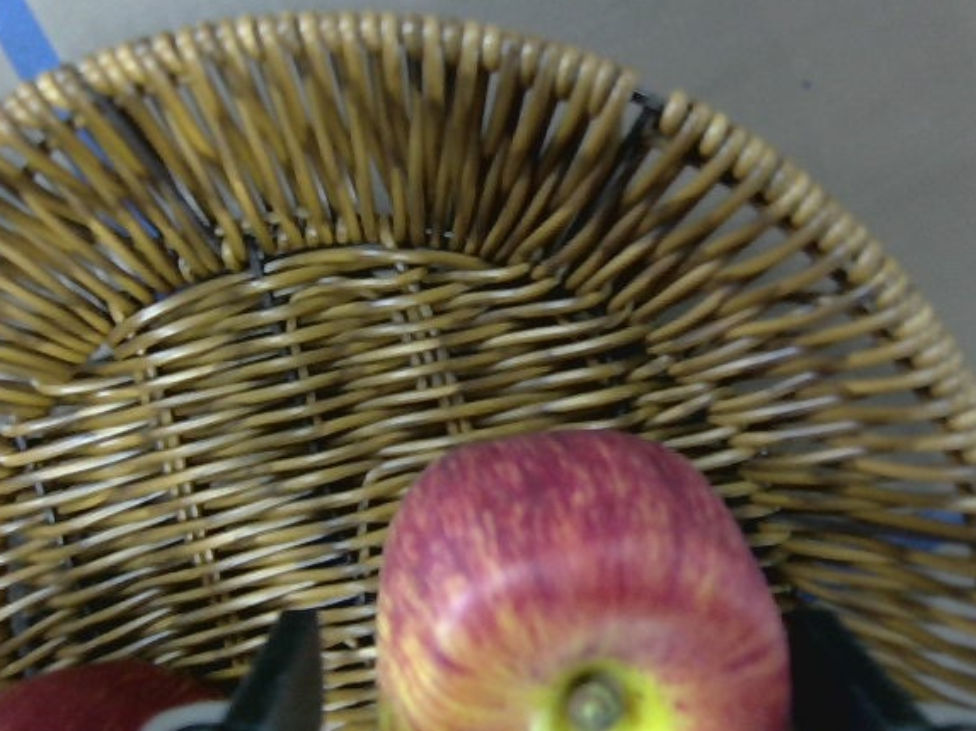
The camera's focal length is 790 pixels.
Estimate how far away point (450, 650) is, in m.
0.106
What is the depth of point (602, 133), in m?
0.135
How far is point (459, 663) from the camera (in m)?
0.106
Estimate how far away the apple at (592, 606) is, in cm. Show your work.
Real span ≈ 5.7 cm
Endpoints: (378, 606), (775, 606)
Span in pixels = 775 - 378 = 397 px
Distance from the camera = focal length · real span / span in pixels = 790 · 5.7 / 397 = 11.3 cm
